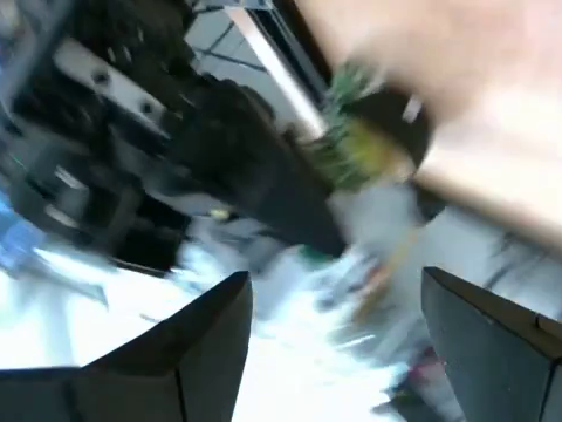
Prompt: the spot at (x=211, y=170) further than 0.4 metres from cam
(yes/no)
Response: No

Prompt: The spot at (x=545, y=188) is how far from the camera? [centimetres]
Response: The depth is 32.7 centimetres.

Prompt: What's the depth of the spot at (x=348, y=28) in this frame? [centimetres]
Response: 34.6 centimetres from the camera.

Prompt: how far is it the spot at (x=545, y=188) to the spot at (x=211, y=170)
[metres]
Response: About 0.314 metres apart.

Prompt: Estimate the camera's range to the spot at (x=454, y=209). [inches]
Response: Estimated at 18.7 inches.

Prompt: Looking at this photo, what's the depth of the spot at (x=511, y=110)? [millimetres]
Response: 281 millimetres from the camera.

